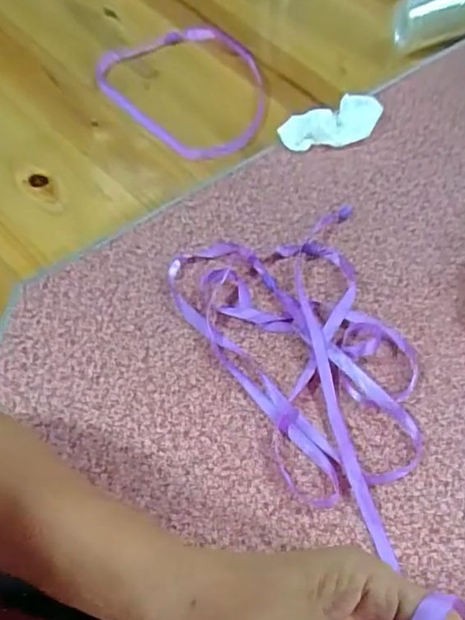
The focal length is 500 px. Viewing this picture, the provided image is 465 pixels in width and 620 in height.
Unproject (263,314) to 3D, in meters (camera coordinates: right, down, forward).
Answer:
(0.028, 0.010, 0.424)

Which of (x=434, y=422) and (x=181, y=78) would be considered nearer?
(x=434, y=422)

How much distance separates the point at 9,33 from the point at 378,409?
665mm

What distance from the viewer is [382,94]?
0.579 meters

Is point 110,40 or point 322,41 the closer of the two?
point 322,41

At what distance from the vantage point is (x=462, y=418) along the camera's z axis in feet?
1.125

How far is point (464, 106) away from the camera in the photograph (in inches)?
22.15

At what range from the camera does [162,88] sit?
702 millimetres

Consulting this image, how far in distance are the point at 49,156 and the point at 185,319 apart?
28.1 centimetres

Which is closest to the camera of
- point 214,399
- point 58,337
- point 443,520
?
point 443,520

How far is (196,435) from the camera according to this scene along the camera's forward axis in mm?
366

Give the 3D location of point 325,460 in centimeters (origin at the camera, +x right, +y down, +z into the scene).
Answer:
(6.5, 10.6, 33.6)

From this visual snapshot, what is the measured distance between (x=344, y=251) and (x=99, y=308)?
0.210m

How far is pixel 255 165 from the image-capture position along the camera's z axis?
547 millimetres

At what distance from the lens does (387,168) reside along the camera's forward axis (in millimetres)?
520

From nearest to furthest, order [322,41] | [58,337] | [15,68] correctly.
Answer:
[58,337]
[322,41]
[15,68]

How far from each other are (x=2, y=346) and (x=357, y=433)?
0.933 ft

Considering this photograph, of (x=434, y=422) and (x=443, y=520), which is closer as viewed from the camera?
(x=443, y=520)

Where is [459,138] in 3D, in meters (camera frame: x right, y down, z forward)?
(0.224, -0.154, 0.533)

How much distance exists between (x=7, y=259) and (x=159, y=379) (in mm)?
224

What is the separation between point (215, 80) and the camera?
697 mm

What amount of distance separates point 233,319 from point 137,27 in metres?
0.473

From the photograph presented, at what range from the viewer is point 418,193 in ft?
1.623
